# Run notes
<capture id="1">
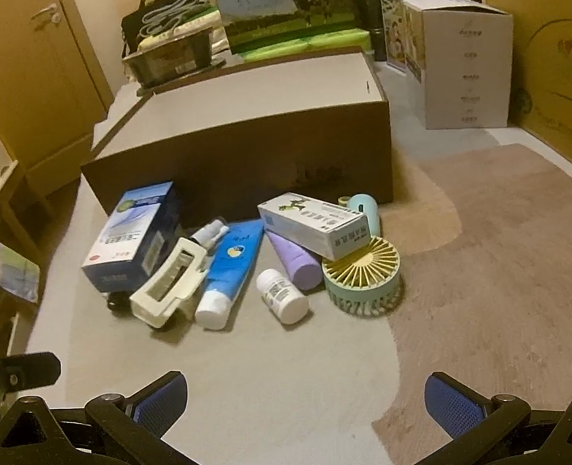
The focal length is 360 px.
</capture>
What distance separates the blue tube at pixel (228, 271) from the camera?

0.337 m

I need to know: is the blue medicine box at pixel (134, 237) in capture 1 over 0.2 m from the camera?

Yes

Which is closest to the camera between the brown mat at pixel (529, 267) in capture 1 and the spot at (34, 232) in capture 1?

The brown mat at pixel (529, 267) in capture 1

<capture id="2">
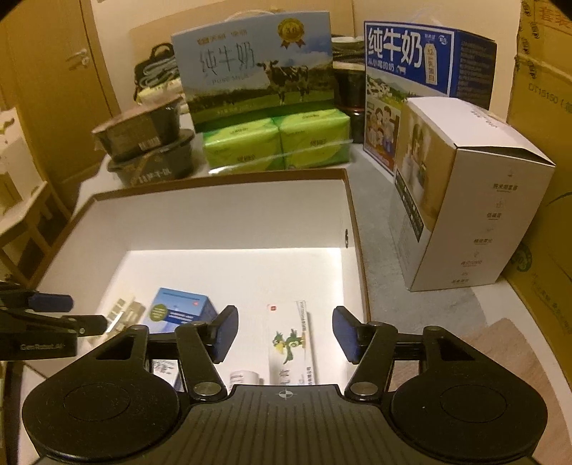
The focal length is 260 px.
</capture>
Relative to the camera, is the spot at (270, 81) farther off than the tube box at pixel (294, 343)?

Yes

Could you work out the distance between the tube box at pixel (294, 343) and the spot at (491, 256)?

0.236 m

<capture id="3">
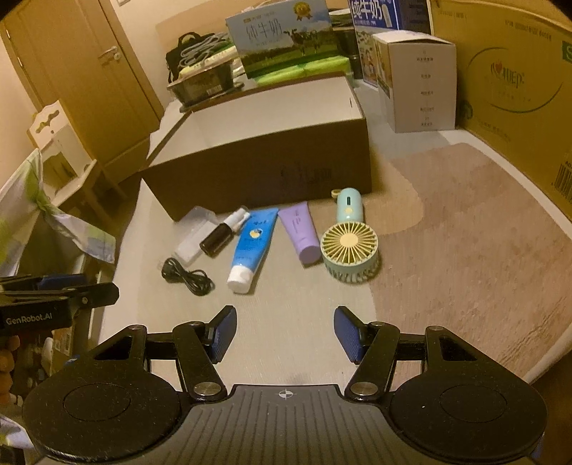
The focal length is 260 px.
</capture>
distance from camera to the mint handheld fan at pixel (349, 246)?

0.278 m

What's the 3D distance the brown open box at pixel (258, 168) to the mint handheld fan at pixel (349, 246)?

0.164 m

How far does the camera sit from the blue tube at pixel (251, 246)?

0.343 m

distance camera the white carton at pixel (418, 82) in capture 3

0.362 m

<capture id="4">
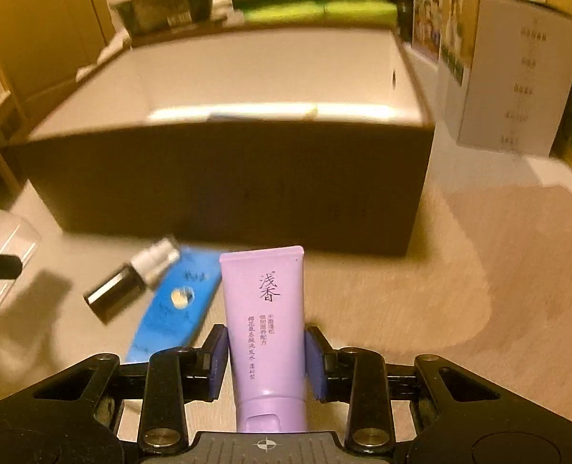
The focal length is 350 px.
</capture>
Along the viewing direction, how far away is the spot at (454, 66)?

0.347 m

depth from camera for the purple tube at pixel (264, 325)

0.137 m

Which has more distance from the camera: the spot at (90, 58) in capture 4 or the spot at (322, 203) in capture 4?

The spot at (90, 58) in capture 4

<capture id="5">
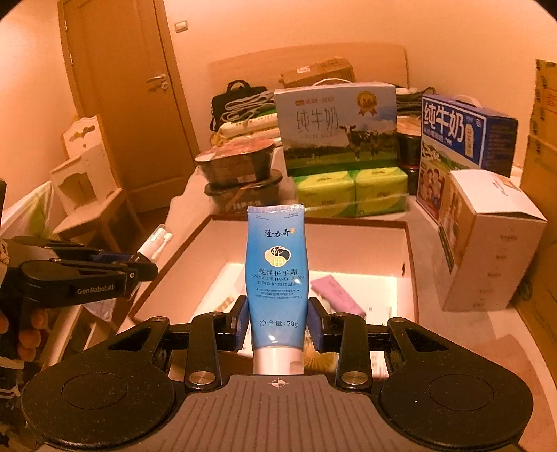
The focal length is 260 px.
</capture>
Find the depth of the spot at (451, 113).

0.368 m

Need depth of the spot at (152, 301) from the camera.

0.333 m

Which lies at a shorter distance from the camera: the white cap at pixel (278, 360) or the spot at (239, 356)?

The white cap at pixel (278, 360)

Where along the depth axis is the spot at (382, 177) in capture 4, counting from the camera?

0.217 m

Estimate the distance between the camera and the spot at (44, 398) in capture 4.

0.061 m

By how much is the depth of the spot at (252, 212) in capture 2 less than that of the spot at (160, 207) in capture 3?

0.194 m

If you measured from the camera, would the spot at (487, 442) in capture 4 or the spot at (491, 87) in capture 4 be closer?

The spot at (487, 442) in capture 4

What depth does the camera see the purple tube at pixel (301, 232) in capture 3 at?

0.316 m

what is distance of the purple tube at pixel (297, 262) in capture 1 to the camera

0.309 m

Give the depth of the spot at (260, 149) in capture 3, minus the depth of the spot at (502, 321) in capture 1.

0.071 m

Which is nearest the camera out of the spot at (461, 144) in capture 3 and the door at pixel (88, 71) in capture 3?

The spot at (461, 144) in capture 3

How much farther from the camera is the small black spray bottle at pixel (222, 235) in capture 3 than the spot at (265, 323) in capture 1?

0.064 m

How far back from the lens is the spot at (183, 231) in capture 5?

0.670 m

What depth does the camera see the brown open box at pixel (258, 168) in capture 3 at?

0.348 m

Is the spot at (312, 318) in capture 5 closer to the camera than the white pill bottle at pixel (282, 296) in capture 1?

Yes

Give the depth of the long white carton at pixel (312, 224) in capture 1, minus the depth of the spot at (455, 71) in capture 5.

-0.599 m

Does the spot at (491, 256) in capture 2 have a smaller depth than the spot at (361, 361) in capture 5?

No

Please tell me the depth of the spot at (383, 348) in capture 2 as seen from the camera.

0.077 m

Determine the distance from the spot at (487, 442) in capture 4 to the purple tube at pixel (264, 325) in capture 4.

0.099 m

